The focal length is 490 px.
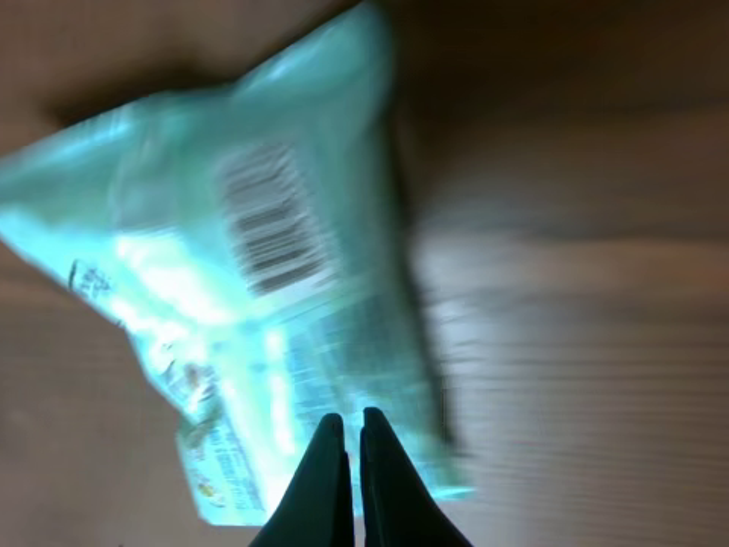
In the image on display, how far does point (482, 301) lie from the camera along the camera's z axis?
0.117 meters

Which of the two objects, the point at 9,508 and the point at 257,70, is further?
the point at 9,508

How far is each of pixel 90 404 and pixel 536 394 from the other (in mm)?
145

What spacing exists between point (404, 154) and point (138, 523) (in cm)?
20.1

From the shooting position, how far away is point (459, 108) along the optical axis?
94 millimetres

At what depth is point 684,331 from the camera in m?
0.114

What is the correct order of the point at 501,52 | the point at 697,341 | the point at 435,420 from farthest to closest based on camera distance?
the point at 435,420
the point at 697,341
the point at 501,52

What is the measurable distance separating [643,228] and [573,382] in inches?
1.74

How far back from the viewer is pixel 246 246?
9.8 centimetres

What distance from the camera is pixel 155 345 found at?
116mm

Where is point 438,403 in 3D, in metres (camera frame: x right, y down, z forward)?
(0.020, 0.036, 0.137)

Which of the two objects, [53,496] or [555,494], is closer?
[555,494]

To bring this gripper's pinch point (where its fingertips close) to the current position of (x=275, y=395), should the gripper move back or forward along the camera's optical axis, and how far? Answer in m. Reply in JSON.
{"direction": "forward", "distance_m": 0.020}

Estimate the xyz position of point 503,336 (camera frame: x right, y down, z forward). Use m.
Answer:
(0.034, 0.015, 0.122)

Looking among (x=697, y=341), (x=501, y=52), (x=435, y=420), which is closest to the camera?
(x=501, y=52)

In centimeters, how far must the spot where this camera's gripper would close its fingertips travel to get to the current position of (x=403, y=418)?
3.5

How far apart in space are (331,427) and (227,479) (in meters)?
0.062

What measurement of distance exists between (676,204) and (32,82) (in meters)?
0.136

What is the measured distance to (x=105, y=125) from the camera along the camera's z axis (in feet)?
0.332

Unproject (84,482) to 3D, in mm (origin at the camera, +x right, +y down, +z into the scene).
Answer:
(-116, 86, 196)

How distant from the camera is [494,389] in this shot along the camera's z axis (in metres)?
0.132

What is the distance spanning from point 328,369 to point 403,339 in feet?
0.064

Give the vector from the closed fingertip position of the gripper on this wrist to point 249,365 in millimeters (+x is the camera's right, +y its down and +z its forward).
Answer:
(-21, -13, 17)

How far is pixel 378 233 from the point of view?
10.4cm

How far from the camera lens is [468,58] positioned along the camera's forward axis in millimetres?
89

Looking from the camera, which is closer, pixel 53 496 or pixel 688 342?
pixel 688 342

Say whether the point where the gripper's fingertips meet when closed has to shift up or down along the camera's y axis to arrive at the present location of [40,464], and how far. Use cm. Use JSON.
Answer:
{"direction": "down", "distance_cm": 4.4}
